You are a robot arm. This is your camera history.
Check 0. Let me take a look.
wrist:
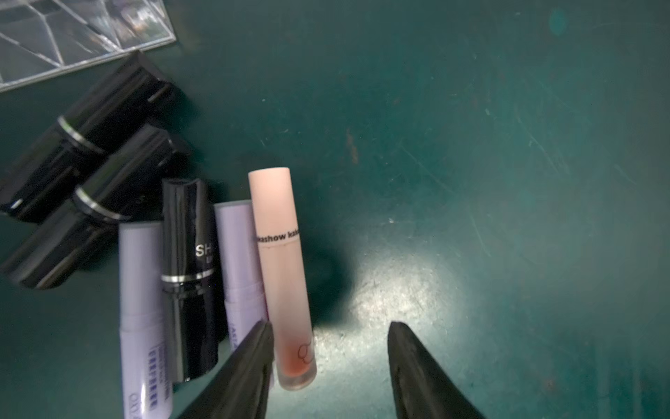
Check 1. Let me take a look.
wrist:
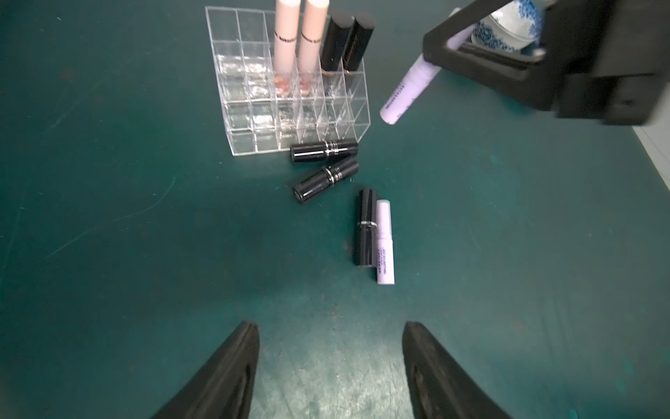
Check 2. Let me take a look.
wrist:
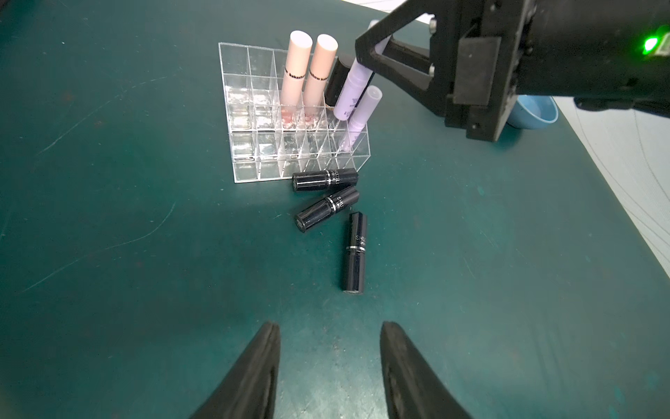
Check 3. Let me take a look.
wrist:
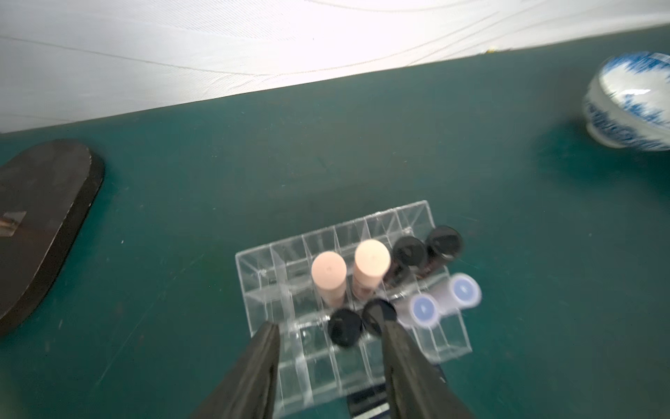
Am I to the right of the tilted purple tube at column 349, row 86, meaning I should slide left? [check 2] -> no
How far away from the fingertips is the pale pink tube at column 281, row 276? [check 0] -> about 1.2 in
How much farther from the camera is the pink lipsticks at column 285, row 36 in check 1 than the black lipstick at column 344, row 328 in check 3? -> 2.4 in
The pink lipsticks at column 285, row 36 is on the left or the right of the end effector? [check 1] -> left
